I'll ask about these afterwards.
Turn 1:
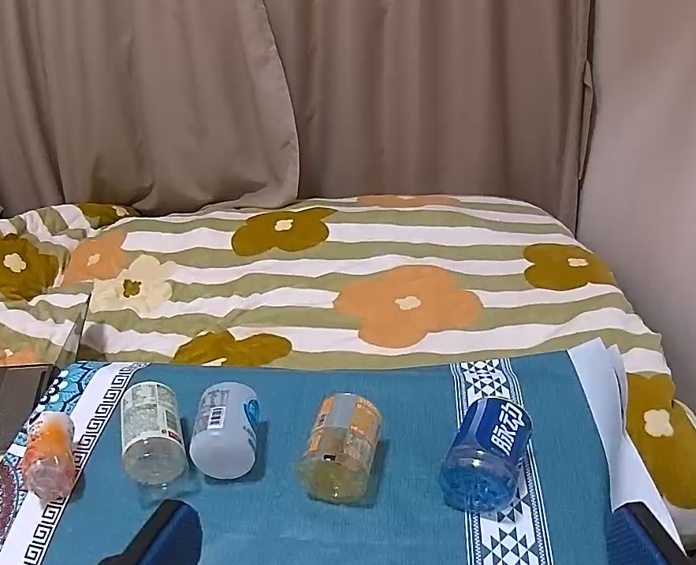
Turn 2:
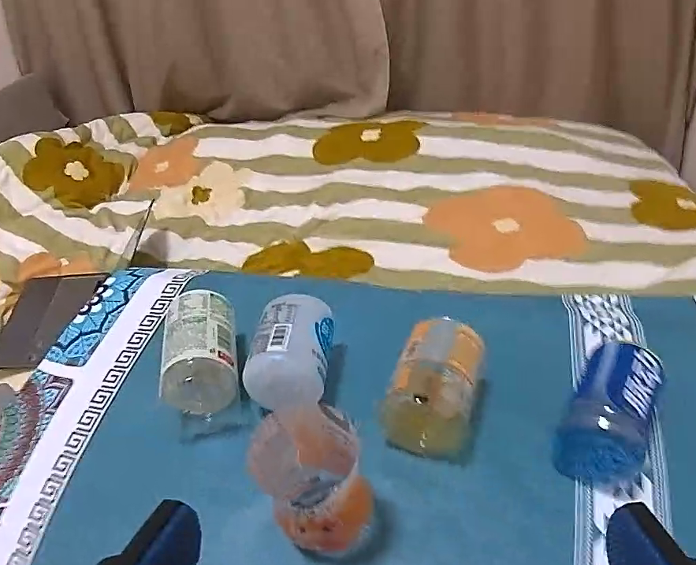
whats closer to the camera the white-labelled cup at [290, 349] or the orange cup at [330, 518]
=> the orange cup
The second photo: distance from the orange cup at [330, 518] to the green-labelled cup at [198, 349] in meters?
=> approximately 0.17 m
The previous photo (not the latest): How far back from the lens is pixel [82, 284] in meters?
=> approximately 1.20 m
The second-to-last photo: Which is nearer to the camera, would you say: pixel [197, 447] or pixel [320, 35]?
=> pixel [197, 447]
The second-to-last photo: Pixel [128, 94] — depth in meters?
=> approximately 1.42 m
